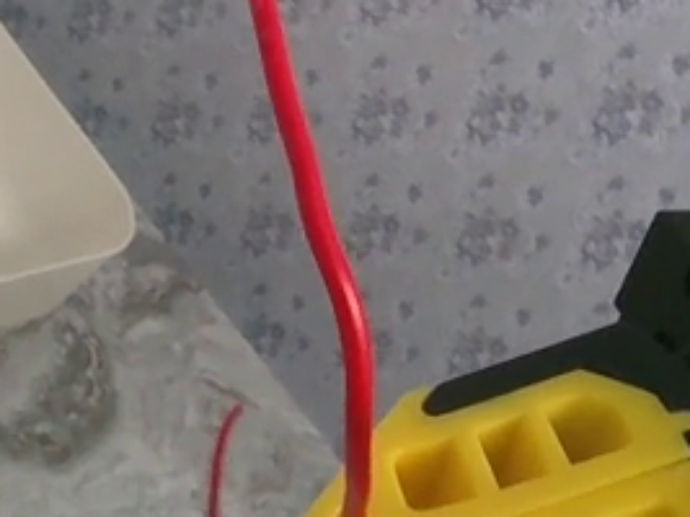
the spot at pixel x=357, y=474 depth (from camera) (centimetres): 14
distance from camera to the spot at pixel x=492, y=254 (centimetres): 72
the spot at pixel x=78, y=27 camera depth (centimetres): 82
the spot at pixel x=600, y=233 depth (from camera) (centimetres): 69
the spot at pixel x=324, y=63 distance from lens (centimetres): 74
the spot at pixel x=626, y=510 distance from the spot at pixel x=324, y=63 (centimetres): 63
depth reading for the spot at pixel x=683, y=435 (centimetres): 15
depth of the spot at pixel x=626, y=510 (centimetres): 14
